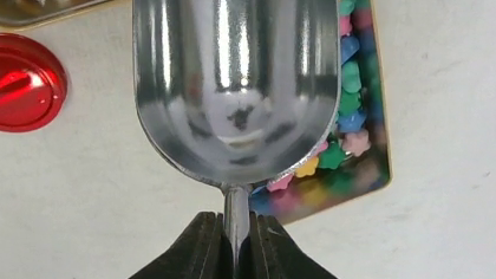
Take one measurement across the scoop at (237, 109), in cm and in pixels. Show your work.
Real size ≈ 5.0 cm
Opposite edges: (137, 109), (335, 109)
Size in the image = 335 - 137 = 198 px
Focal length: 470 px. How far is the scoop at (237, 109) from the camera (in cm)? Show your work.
Distance = focal length * real size / size in the image = 470 * 5.0 / 198 = 11.9 cm
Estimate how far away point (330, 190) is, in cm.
35.8
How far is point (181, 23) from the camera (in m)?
0.110
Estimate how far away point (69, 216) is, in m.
0.369
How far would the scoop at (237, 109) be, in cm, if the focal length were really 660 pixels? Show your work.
Distance = focal length * real size / size in the image = 660 * 5.0 / 198 = 16.7 cm
